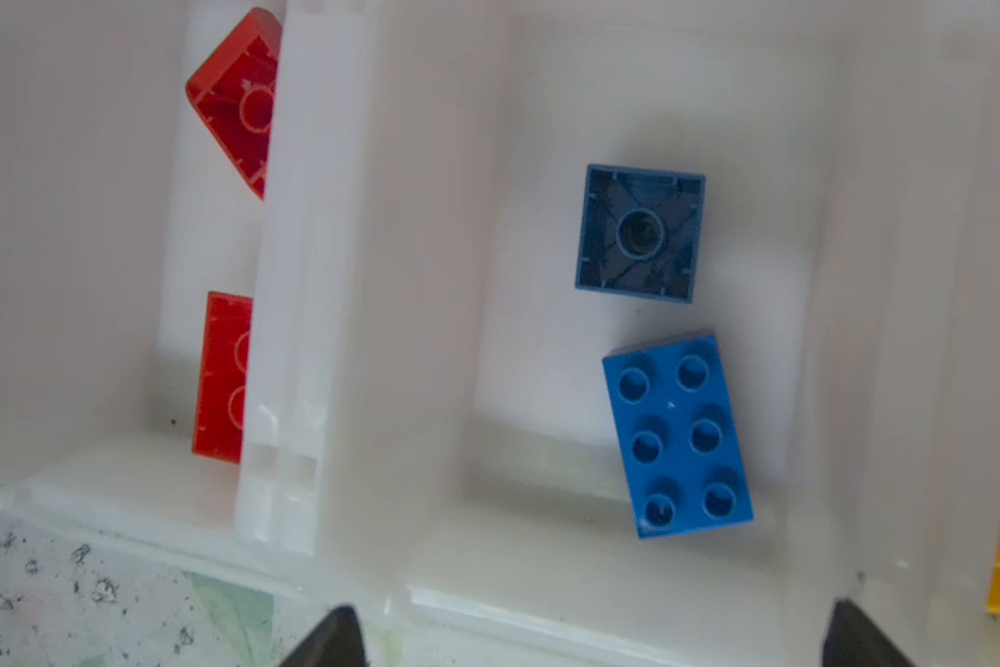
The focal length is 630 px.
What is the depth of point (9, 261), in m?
0.174
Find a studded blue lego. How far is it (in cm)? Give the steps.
Position in the image: (668, 383)
Edge pixels: (620, 448), (733, 425)
Size in pixels = √((733 − 620)² + (448 − 425)²) = 115 px
Real size ≈ 3.1 cm
Distance = focal length × real size / size in pixels = 630 × 3.1 / 115 = 17.0 cm
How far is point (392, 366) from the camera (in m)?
0.145
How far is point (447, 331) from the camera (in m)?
0.170
